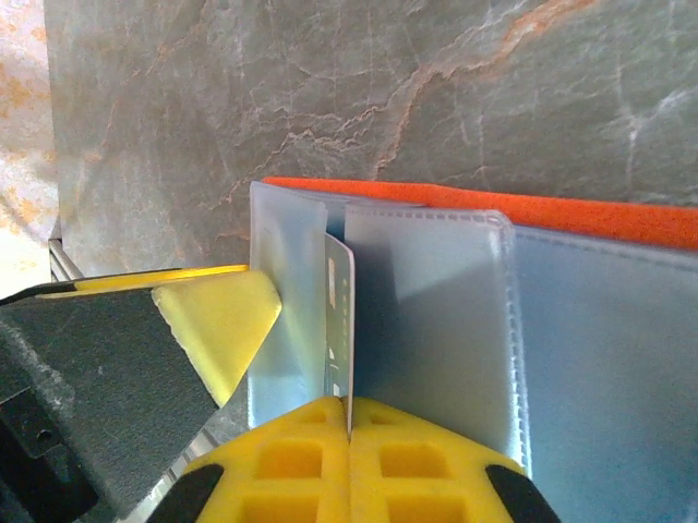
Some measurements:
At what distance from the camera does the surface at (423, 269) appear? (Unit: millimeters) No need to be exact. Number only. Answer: 81
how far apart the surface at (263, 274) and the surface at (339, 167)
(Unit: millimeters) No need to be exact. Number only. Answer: 42
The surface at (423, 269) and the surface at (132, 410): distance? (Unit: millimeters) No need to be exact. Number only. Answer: 79
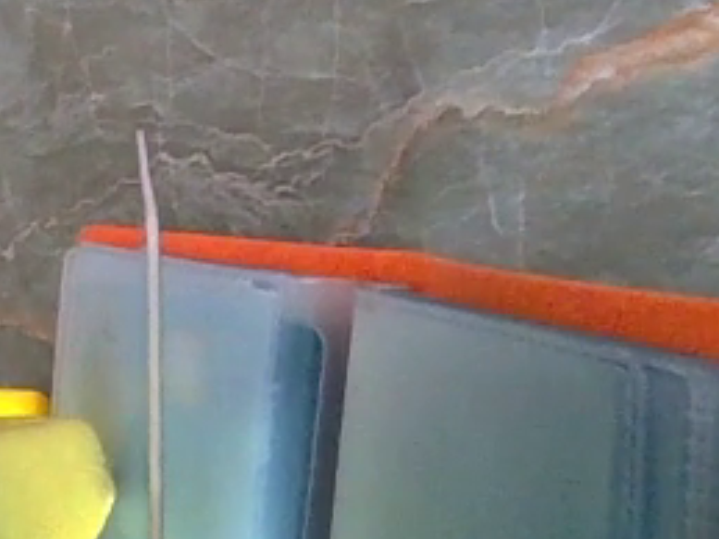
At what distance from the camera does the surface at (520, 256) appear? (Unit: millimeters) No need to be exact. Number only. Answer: 145
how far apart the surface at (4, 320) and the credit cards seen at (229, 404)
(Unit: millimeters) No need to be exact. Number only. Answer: 78
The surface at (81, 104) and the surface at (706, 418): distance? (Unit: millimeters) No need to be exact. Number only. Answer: 129
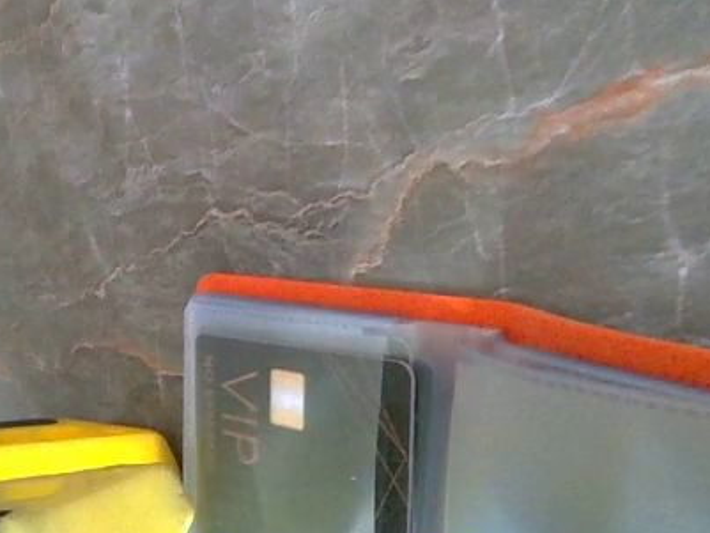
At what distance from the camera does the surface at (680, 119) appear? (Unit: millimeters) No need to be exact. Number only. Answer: 101
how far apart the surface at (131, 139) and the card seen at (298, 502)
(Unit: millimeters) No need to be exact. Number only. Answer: 99
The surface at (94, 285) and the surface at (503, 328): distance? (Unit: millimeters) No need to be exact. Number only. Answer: 118
